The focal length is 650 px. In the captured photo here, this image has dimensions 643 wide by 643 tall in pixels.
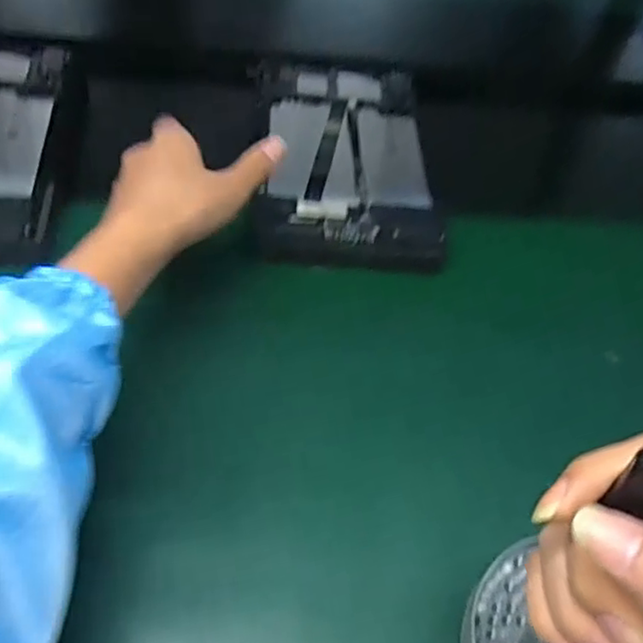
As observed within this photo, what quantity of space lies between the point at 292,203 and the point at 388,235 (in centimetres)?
7.8

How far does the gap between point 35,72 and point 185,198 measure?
0.990 feet

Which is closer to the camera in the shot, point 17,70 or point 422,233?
point 422,233

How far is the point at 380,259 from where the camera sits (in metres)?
0.488

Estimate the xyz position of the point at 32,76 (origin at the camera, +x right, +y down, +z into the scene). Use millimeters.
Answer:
(-248, -211, 558)

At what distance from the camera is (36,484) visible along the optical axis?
22.6 cm

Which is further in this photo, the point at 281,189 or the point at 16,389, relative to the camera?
the point at 281,189

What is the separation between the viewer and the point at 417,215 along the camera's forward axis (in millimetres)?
509

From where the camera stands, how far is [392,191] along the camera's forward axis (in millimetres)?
522

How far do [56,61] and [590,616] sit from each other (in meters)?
0.583

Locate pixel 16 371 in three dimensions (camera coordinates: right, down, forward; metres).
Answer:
(-0.107, 0.018, 0.228)

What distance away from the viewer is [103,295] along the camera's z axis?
0.963 feet

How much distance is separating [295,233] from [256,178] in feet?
0.239

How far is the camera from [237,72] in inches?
24.10

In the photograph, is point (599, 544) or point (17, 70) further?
point (17, 70)

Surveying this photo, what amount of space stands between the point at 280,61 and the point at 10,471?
1.664ft

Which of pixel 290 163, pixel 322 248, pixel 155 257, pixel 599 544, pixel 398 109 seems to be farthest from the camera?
pixel 398 109

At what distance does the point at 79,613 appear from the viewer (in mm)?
349

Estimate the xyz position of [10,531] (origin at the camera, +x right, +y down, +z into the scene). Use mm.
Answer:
(-106, 71, 221)

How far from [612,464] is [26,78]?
1.817ft

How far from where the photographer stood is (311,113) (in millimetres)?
582

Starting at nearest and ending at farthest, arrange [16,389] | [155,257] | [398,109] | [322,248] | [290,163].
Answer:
1. [16,389]
2. [155,257]
3. [322,248]
4. [290,163]
5. [398,109]

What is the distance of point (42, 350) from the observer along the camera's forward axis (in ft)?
0.782
